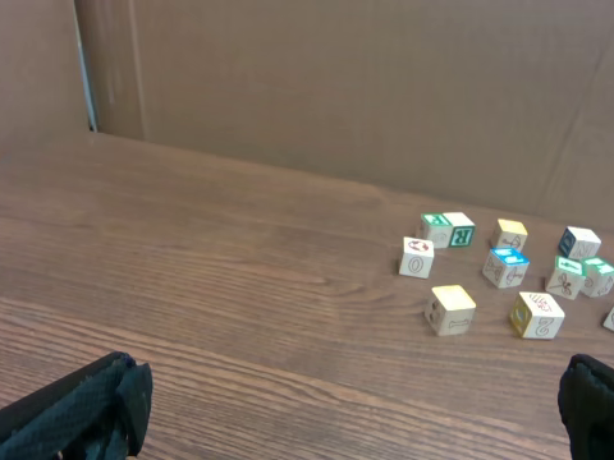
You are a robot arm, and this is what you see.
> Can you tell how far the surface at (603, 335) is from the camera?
approx. 14.3 in
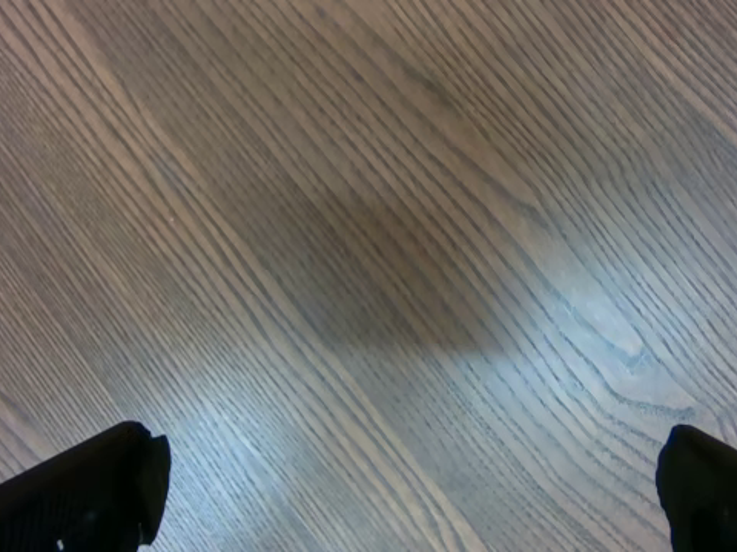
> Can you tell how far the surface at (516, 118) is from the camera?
approx. 9.1 in
